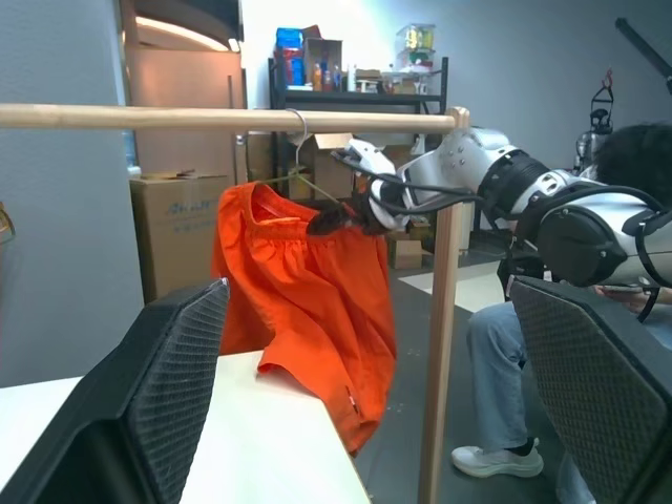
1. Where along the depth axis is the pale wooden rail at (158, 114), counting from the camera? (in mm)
462
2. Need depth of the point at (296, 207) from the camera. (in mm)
571
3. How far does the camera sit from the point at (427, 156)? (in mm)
465
